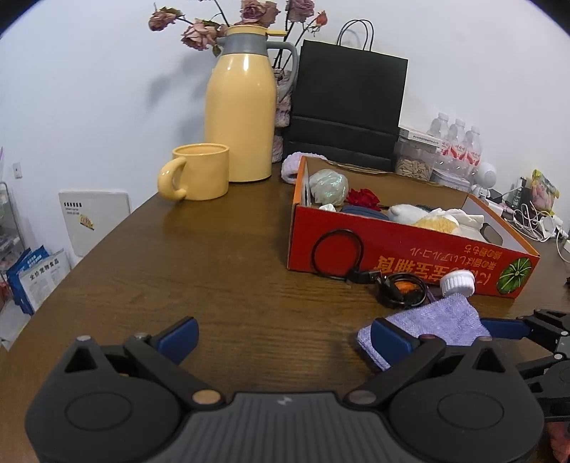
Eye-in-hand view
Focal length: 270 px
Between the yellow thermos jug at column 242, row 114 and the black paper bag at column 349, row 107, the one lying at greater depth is the black paper bag.
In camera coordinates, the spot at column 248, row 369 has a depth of 17 cm.
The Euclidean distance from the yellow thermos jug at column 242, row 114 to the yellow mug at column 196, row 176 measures 15 cm.
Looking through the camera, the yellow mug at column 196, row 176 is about 37 cm away.
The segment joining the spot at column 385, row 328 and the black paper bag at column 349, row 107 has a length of 57 cm.
